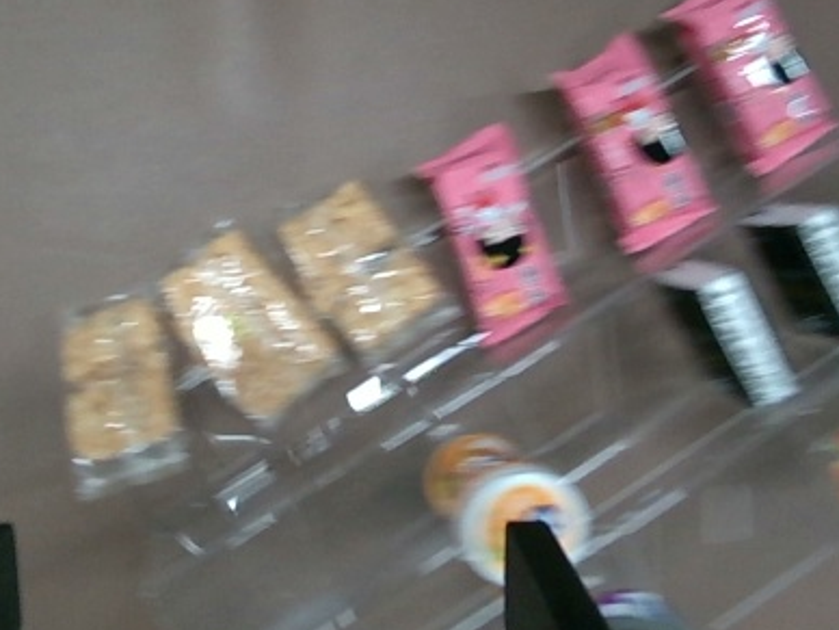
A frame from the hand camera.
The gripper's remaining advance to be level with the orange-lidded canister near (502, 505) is 22 cm.
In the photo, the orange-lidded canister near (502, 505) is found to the right of the gripper.
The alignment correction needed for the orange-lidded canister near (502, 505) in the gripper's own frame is 9 cm right and 10 cm down.
